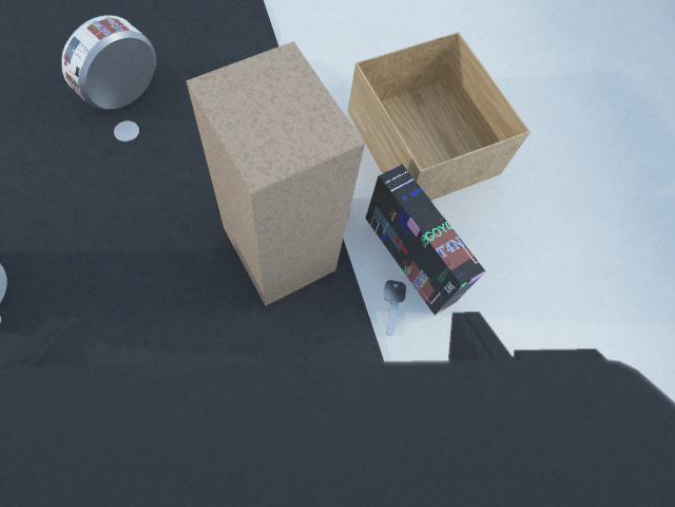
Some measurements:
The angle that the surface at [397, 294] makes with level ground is 0 degrees.
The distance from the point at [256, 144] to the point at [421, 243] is 183 millimetres.
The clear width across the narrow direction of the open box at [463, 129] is 111 millimetres.
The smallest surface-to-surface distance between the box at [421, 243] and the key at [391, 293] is 7 millimetres.
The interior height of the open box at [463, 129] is 69 millimetres.
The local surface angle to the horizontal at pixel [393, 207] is 89 degrees.
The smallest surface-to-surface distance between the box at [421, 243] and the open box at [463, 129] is 13 millimetres.
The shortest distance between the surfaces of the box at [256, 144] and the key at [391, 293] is 47 millimetres.
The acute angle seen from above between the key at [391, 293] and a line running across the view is 81 degrees.
